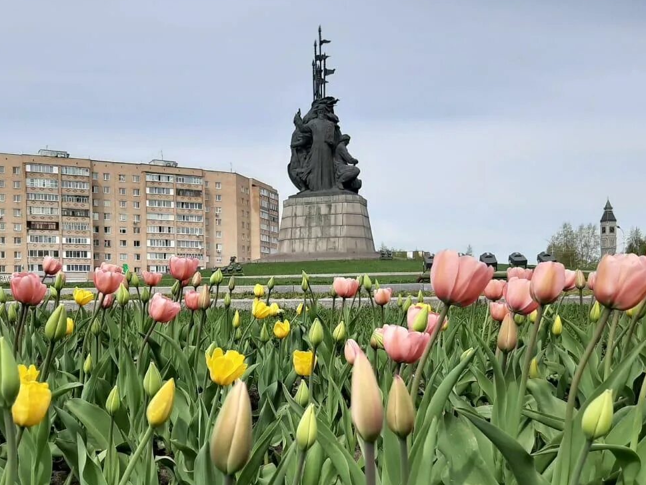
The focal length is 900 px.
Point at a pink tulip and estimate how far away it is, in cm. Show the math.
Location: (458, 278)
Edges: (431, 272), (487, 283)
Apparent size = √((487 - 431)² + (283 - 272)²) = 57 px
True size ≈ 5.7 cm
Depth = focal length · true size / apparent size = 900 · 5.7 / 57 = 90.0 cm
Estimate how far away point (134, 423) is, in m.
1.27
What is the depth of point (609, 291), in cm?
88.7
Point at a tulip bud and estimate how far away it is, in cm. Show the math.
Location: (233, 431)
Edges: (226, 474), (241, 380)
Apparent size = √((241 - 226)² + (474 - 380)²) = 95 px
True size ≈ 6.1 cm
Depth = focal length · true size / apparent size = 900 · 6.1 / 95 = 57.8 cm
